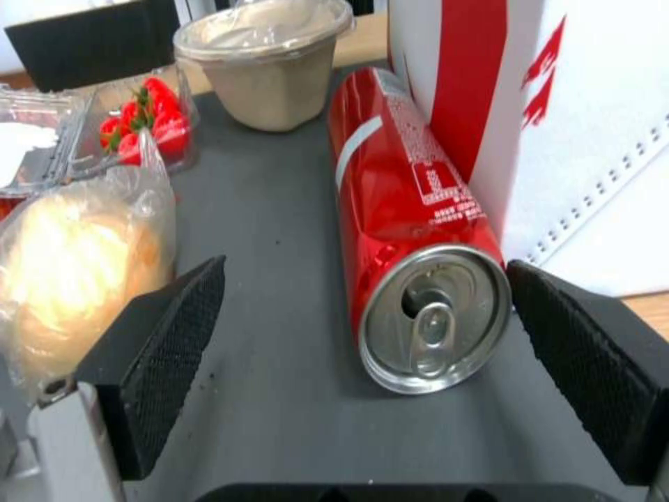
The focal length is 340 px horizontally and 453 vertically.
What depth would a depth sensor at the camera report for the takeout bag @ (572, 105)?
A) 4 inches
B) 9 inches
A
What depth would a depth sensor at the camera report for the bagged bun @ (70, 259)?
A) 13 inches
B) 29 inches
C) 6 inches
C
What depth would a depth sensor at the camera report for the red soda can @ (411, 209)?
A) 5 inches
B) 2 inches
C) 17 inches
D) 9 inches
A
